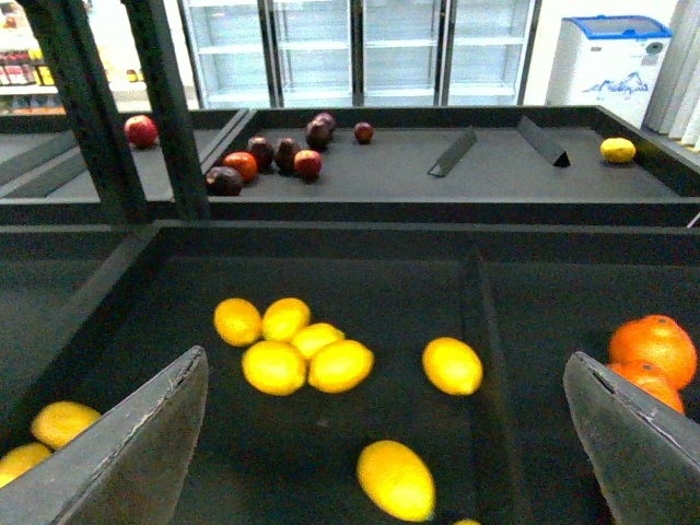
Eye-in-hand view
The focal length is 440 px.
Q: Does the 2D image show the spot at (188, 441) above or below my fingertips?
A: below
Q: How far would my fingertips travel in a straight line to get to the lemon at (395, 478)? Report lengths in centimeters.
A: 36.8 centimetres
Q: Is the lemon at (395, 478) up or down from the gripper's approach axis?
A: down
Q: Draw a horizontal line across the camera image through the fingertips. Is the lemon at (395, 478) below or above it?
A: below
